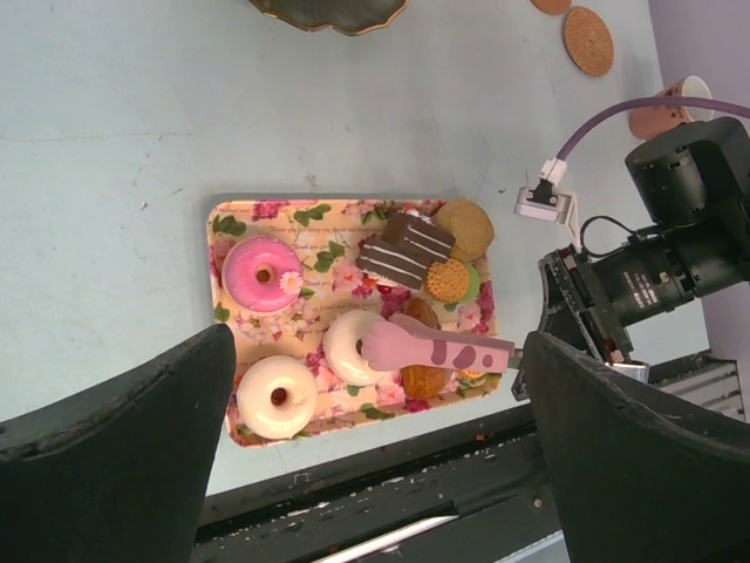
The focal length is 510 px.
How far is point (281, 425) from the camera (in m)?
0.42
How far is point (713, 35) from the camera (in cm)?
75.4
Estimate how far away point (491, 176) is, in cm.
59.6
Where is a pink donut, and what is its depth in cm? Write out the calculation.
Location: (264, 270)
Edge pixels: (234, 246), (291, 303)
Size in the image = √((291 - 234)² + (303 - 246)²) = 81 px
True size ≈ 6.7 cm
Depth = focal length · true size / size in the image = 510 · 6.7 / 81 = 42.2 cm
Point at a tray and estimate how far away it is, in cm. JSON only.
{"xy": [322, 225], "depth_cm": 48.6}
